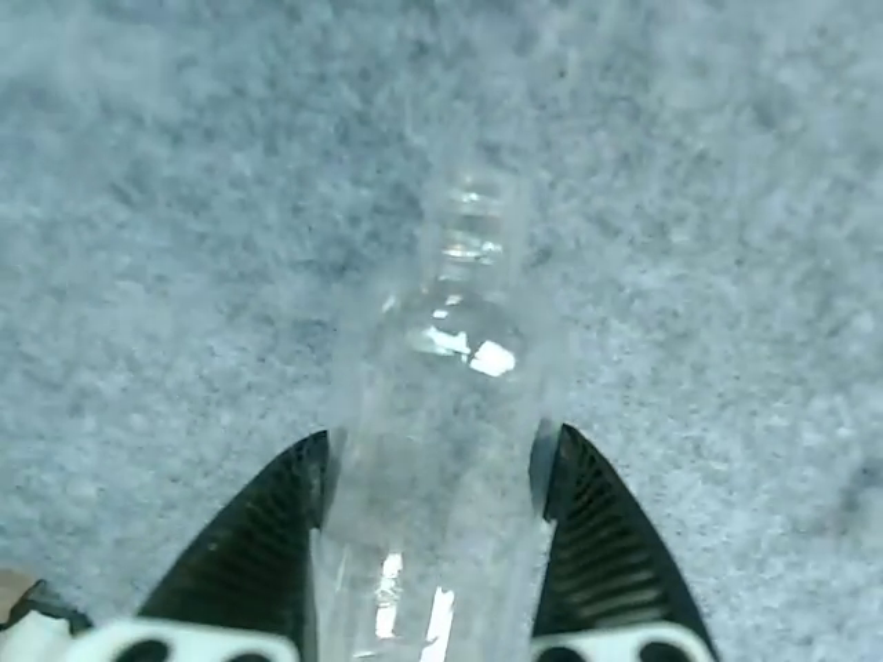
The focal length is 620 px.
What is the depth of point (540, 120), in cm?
11.2
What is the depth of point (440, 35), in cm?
10.6
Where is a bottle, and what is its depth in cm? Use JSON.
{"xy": [431, 548], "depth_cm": 13.9}
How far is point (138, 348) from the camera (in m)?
0.132
